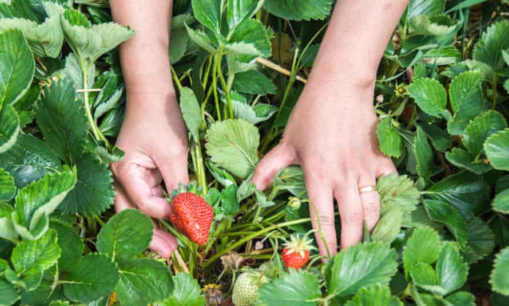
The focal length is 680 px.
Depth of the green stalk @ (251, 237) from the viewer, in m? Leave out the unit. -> 0.557
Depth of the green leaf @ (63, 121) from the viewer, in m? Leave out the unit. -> 0.514
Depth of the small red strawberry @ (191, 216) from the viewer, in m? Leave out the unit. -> 0.499
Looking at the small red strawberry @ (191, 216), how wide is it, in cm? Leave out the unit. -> 3.1
